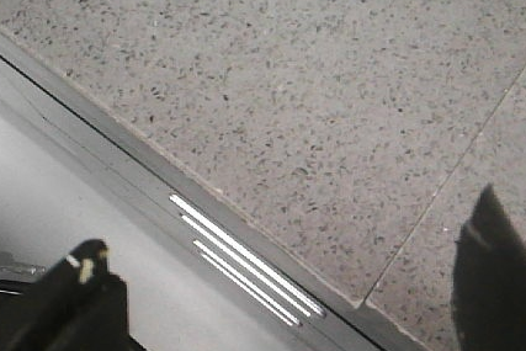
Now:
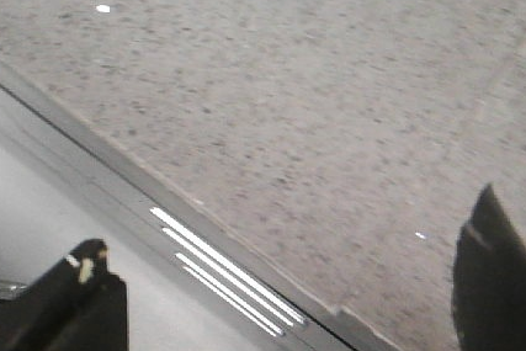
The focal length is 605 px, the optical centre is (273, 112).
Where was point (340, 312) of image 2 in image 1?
[362, 305]
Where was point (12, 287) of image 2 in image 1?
[32, 270]
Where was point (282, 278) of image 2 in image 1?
[301, 270]
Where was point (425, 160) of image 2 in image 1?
[448, 151]
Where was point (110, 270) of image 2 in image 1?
on the gripper
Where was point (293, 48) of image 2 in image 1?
[313, 35]
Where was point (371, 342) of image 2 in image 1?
[391, 336]
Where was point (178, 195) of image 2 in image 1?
[195, 183]
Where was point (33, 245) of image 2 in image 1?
[51, 230]
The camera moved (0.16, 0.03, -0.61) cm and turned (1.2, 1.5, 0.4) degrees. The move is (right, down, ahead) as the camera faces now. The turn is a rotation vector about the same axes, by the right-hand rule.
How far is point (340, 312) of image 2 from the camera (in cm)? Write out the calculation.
Match in image 1: (362, 305)
Lens distortion: small
Without the rotation = (362, 305) rotated by (-1.2, -1.5, -0.4) degrees = (348, 318)
Parallax in x = 348 − 340 = 8 px, too small to triangulate
Depth by eye ≈ 25.8 cm
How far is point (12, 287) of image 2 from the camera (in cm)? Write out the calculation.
Match in image 1: (32, 270)
Lens distortion: small
Without the rotation = (32, 270) rotated by (-1.2, -1.5, -0.4) degrees = (13, 287)
Parallax in x = 13 − 12 = 1 px, too small to triangulate
Depth by eye ≈ 111.9 cm
